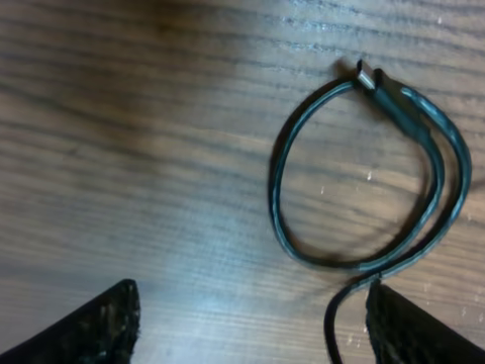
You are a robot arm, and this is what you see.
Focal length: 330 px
**Question:** Are the gripper and the plug at (368, 73) aligned to within 1 inch?
**Answer:** Nope

**Question:** if the hand moves 0.8 inches straight ahead, does it still fall short of the plug at (368, 73)
**Answer:** Yep

